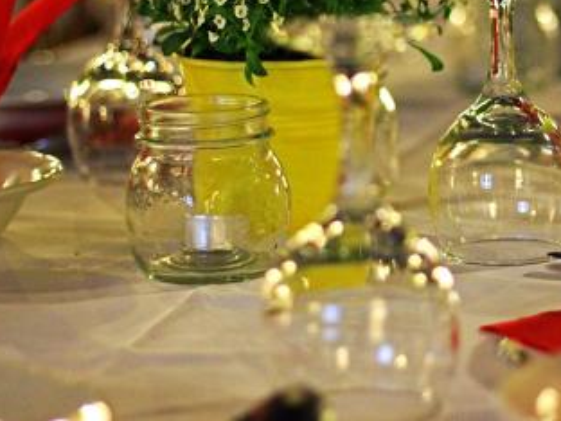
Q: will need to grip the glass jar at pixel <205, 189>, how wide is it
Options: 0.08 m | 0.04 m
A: 0.08 m
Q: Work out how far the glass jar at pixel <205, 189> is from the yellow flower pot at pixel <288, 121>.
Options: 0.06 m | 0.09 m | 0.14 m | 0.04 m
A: 0.09 m
